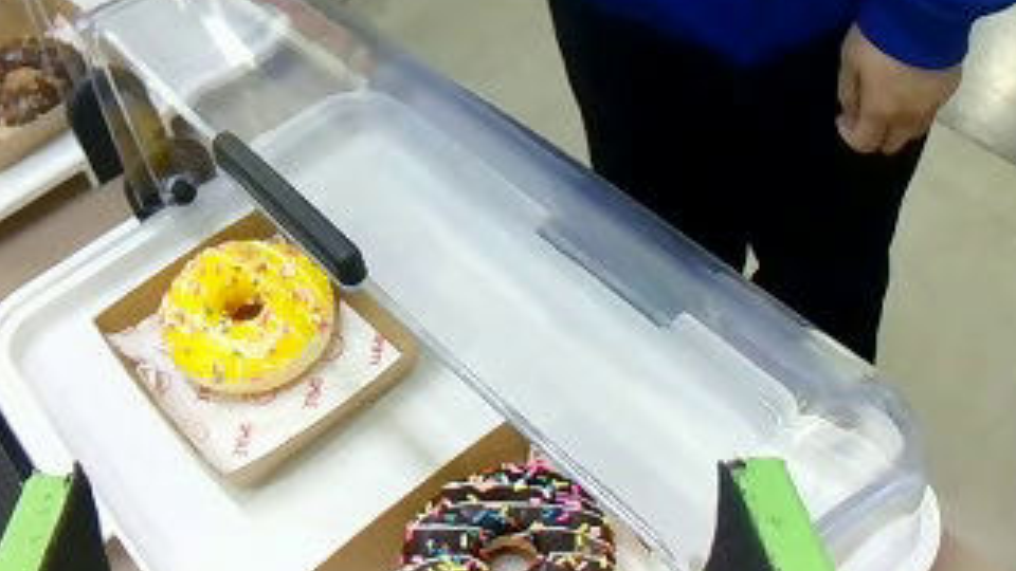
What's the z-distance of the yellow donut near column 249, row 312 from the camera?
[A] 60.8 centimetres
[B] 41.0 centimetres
[A]
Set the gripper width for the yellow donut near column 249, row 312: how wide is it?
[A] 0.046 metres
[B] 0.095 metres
[B]
